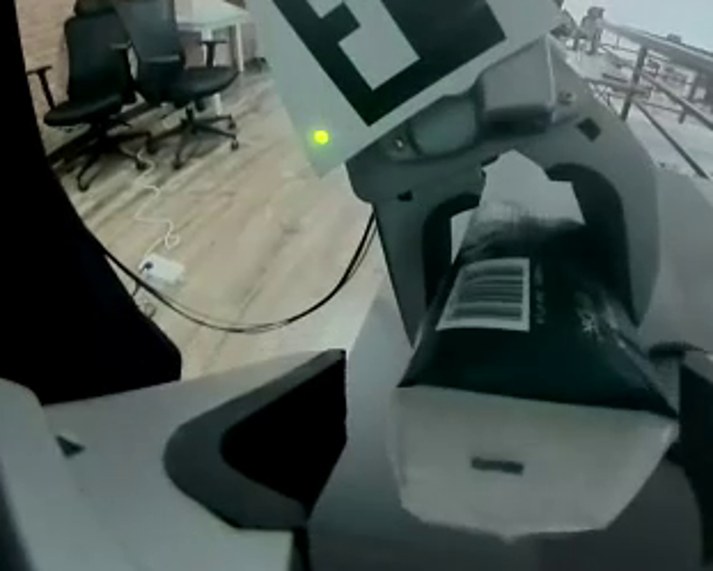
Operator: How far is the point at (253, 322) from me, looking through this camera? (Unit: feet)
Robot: Roughly 4.8 feet.
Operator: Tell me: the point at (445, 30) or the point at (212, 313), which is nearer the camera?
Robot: The point at (445, 30) is closer to the camera.
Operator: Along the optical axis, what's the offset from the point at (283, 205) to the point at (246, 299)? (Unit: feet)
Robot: That's about -1.4 feet.
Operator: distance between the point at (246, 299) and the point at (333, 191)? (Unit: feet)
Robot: Roughly 2.7 feet in a straight line.
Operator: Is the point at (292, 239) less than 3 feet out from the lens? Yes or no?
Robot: no
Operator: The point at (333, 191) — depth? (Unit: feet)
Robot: It's roughly 6.7 feet from the lens.
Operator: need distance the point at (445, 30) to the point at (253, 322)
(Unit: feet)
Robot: approx 4.8 feet
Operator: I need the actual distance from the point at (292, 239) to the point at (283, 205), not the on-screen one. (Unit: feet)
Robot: Somewhere around 1.0 feet.
